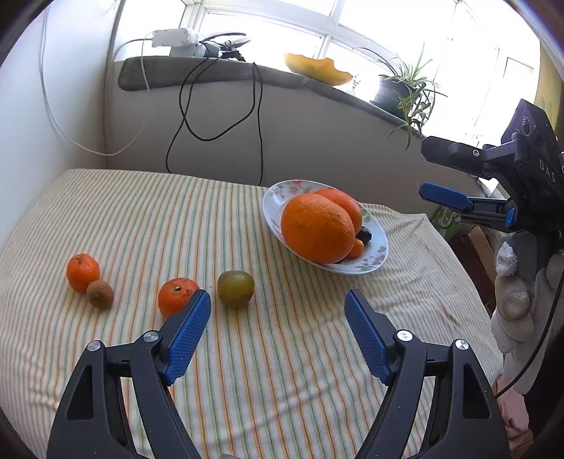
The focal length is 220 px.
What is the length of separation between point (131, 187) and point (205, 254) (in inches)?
6.42

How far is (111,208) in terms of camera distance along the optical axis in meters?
0.21

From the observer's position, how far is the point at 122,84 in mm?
287

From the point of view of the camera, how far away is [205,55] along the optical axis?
0.34 meters

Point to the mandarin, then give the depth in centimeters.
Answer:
(176, 297), 14.2 centimeters

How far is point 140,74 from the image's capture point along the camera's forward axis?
11.40 inches

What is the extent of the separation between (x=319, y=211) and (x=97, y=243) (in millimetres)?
232

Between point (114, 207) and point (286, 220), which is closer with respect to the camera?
point (286, 220)

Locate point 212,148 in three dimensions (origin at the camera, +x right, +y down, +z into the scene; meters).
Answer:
(-0.150, -0.197, 0.452)

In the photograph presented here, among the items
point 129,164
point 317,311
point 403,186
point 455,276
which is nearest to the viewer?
point 317,311

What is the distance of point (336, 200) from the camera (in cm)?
24.1

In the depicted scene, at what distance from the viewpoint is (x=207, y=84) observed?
34.8 cm

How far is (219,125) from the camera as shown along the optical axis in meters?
0.42

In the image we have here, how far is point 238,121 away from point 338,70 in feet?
0.83

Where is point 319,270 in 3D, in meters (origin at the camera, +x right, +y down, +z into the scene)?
(0.047, 0.040, 0.244)

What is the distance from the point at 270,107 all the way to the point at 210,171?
0.21 meters

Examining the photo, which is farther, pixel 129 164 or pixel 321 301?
pixel 129 164

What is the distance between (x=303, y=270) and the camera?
0.24 meters

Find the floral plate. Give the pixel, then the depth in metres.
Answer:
(377,260), 0.239 metres
